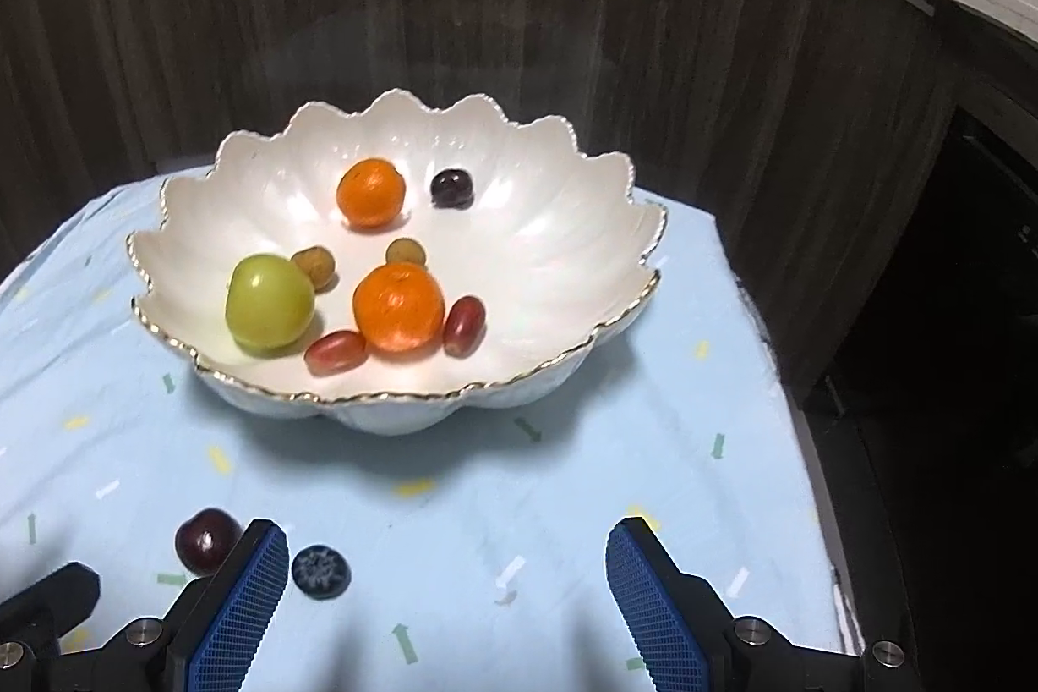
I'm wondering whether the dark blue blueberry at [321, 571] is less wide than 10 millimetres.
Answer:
No
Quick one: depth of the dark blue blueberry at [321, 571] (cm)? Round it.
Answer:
18 centimetres
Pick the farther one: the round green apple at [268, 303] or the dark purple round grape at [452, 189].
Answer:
The dark purple round grape
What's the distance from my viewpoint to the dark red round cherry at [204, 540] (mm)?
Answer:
181 millimetres
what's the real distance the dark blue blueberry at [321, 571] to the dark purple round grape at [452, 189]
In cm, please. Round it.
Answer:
26 centimetres
